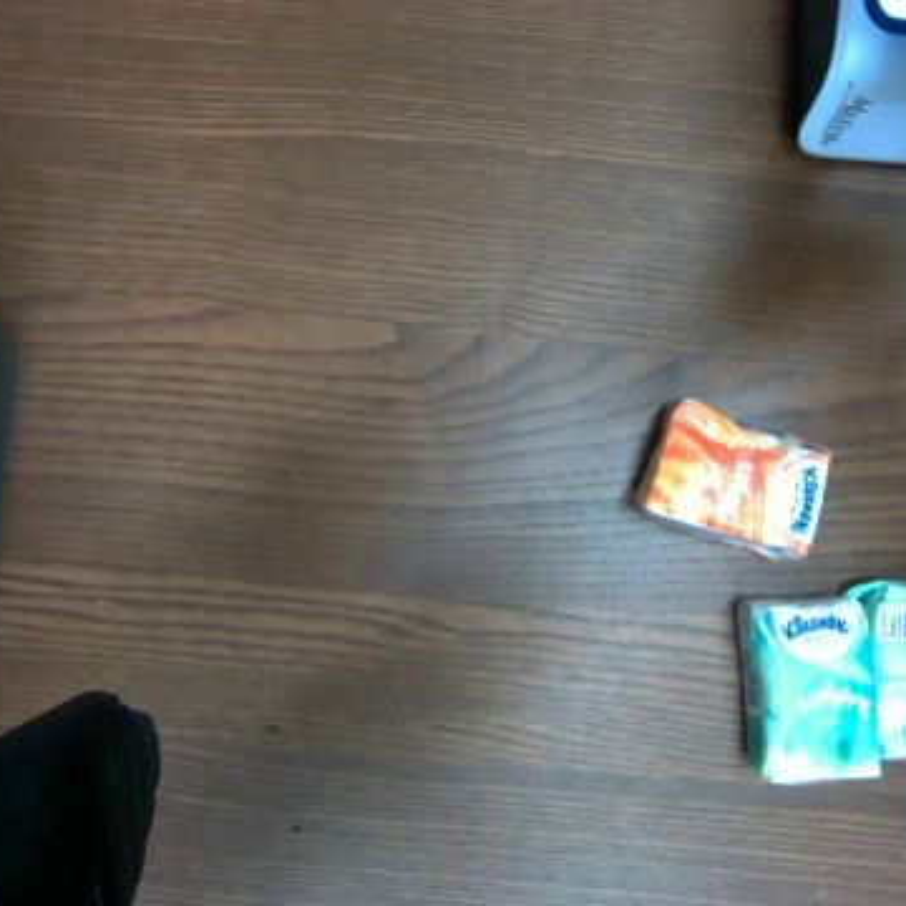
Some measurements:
- the orange box at (736,479) L/R of the jaws: Right
- L/R of the barcode label at (904,625) w.r.t. gripper: Right
- end effector to the orange box at (736,479) axial: 24 centimeters
- remaining stroke from fingertips to the barcode label at (904,625): 22 centimeters
